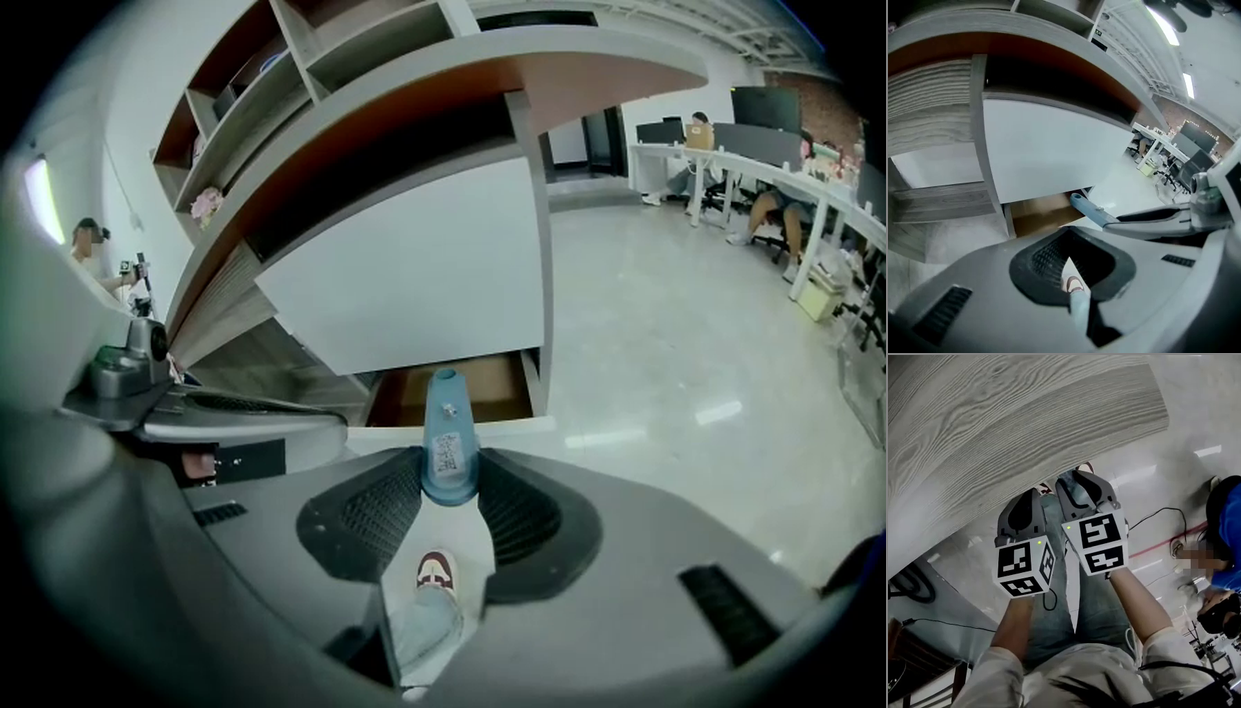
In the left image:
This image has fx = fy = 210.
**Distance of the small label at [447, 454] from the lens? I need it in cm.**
Around 11.0 cm

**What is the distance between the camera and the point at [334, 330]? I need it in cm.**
Around 15.7 cm

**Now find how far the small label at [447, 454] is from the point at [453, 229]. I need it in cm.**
Around 12.1 cm

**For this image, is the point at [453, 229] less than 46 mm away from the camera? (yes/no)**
No

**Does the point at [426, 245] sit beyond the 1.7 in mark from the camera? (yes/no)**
Yes

